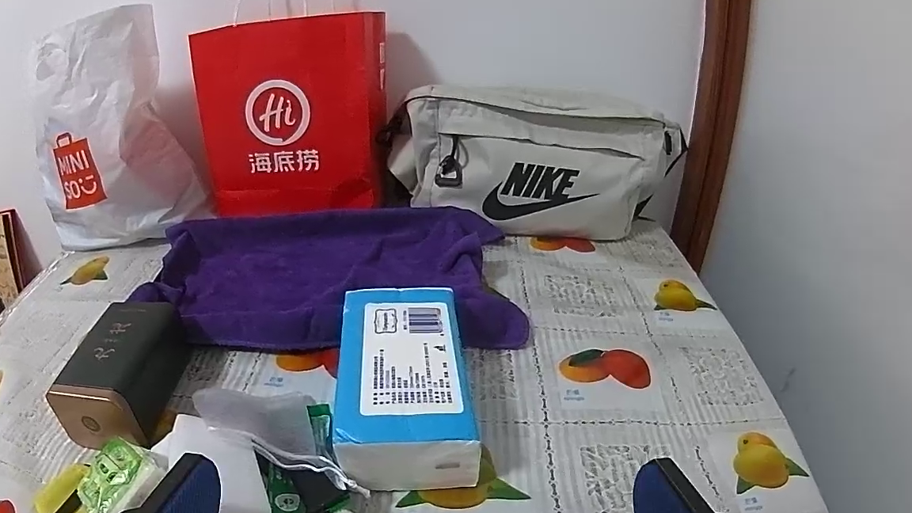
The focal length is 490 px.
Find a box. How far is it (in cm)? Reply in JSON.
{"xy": [406, 429], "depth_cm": 28.6}
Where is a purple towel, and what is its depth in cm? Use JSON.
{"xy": [248, 283], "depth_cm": 50.7}
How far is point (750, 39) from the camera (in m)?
0.504
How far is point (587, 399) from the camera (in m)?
0.379
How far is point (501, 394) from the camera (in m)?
0.387
